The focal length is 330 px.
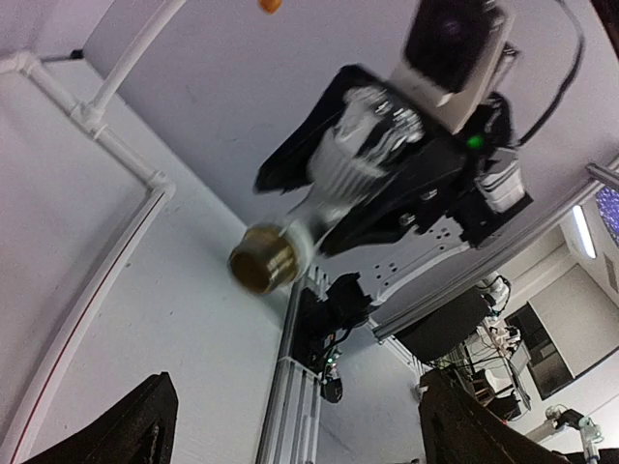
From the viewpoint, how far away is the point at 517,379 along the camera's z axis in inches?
78.18

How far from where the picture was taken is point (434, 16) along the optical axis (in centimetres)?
11.8

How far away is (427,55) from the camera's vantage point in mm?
134

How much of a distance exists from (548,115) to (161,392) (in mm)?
803

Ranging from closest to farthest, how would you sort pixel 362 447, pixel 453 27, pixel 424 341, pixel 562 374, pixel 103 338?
pixel 453 27
pixel 103 338
pixel 362 447
pixel 424 341
pixel 562 374

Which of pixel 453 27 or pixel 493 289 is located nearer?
pixel 453 27

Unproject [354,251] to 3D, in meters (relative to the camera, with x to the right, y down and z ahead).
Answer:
(0.122, 0.059, 0.748)

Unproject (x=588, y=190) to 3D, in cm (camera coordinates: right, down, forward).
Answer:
(69.6, -8.5, 58.5)

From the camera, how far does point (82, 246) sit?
361 mm

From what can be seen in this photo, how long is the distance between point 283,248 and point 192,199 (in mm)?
544

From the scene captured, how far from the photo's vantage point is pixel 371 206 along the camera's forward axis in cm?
14.1

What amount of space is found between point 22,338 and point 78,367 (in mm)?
68

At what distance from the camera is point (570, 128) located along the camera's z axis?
55.4cm

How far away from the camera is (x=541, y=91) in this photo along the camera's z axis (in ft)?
1.745

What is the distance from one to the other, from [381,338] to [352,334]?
124 millimetres

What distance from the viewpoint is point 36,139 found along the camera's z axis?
1.226 feet

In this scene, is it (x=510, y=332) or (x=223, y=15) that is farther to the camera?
(x=510, y=332)

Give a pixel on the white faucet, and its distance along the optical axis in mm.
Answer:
(329, 174), 137 mm

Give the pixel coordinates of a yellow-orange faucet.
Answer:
[271,4]
